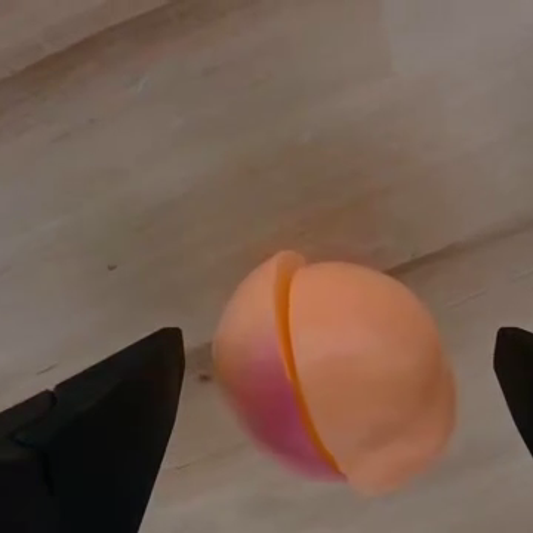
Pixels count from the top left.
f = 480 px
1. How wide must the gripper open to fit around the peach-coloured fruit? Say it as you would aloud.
five centimetres
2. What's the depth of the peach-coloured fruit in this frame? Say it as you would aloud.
nine centimetres
